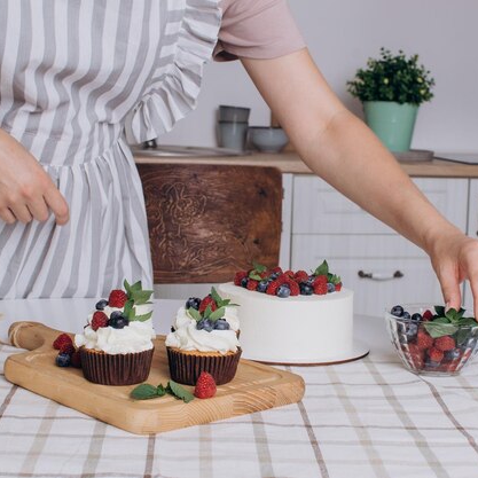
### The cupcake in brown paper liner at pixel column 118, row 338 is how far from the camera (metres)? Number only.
1.5

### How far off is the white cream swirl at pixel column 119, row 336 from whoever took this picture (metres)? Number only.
1.5

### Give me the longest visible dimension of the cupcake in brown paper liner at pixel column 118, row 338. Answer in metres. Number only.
0.1

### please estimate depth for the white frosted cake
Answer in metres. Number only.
1.7

